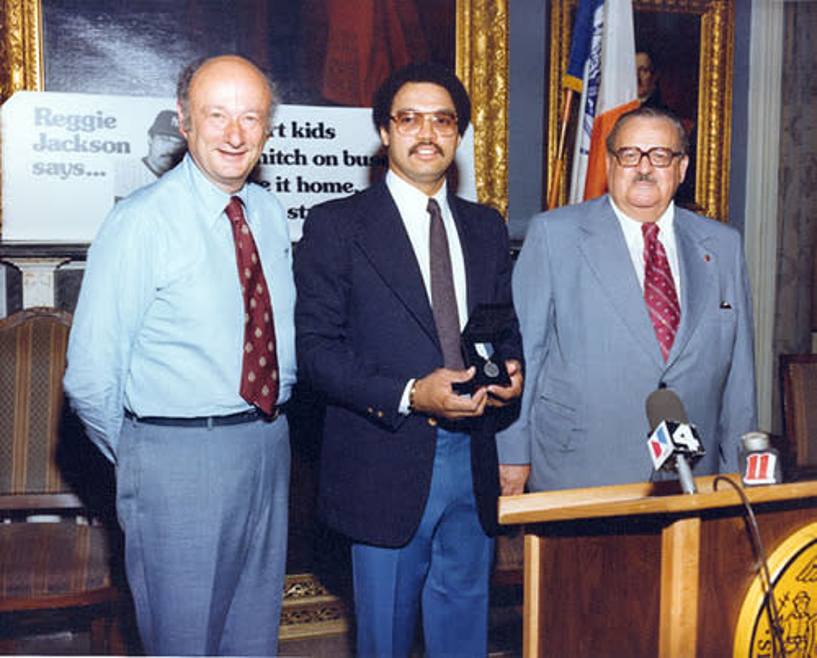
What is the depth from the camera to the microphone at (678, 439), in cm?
131.0
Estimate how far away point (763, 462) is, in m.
1.386
